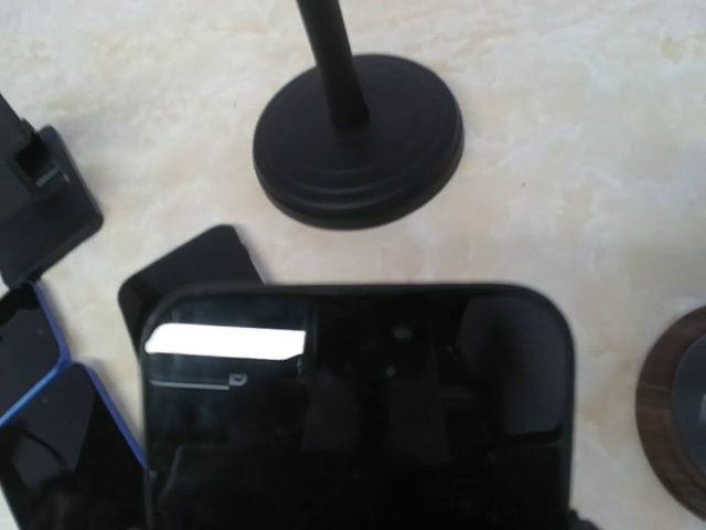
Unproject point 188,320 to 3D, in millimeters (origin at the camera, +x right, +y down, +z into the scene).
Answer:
(-25, 9, 87)

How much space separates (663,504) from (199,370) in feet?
0.61

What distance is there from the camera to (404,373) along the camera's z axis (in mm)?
83

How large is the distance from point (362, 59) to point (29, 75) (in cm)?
28.8

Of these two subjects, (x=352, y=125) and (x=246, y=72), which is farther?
(x=246, y=72)

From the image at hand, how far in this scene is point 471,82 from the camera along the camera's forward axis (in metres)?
0.30

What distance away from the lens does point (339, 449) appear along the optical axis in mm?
84

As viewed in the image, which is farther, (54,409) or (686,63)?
(686,63)

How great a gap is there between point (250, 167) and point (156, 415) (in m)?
0.23

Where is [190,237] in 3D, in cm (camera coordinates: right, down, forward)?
(-8.3, -1.5, 29.0)

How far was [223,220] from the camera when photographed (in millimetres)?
291

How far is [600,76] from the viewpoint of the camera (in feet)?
0.94

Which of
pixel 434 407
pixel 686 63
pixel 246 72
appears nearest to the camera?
pixel 434 407

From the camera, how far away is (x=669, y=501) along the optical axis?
7.28 inches

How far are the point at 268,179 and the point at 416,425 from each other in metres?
0.22

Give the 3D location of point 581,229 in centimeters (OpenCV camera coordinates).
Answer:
(10.8, -1.7, 24.7)

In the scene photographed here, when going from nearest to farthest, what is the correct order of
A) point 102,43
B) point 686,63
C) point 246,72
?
point 686,63
point 246,72
point 102,43

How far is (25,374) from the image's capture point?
0.847ft

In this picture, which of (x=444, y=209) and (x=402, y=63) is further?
(x=402, y=63)

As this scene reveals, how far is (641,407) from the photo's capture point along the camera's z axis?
20.2cm

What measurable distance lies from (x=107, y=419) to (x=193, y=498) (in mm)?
176

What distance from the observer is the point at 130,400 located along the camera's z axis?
251 millimetres

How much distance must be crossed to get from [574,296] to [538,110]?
10.9 centimetres
